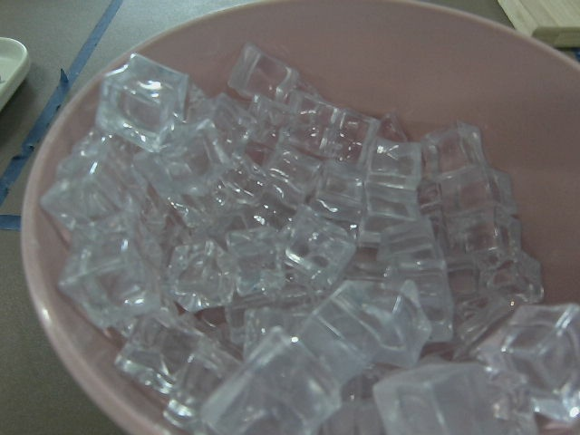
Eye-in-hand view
am i right that the spot at pixel (314, 27) is further from camera than the spot at pixel (77, 320)
(yes/no)
=> Yes
Estimate depth: the spot at pixel (438, 103). (in cm) Roughly is fine. Spell it out.
=> Twenty-two centimetres
How far away does the spot at pixel (52, 168) sit from the point where this was shot in cm? Roughly is fine. Spell it out.
=> Fourteen centimetres
How long would a straight line from the spot at pixel (77, 320) to the spot at pixel (52, 168) be in cm? Roughly is fine. Spell it out.
=> Five centimetres
Which is farther from the spot the photo was taken from, the spot at pixel (403, 24) or the spot at pixel (250, 357)?
=> The spot at pixel (403, 24)
Estimate, in the real 3D scene, the distance from the spot at pixel (438, 103) to the spot at pixel (250, 357). (in cm) Roughly is fine. Spell it out.
=> Seventeen centimetres
What distance is the spot at pixel (460, 131) from the camera at in cm? Roughly is fine. Spell it out.
=> Twenty-one centimetres
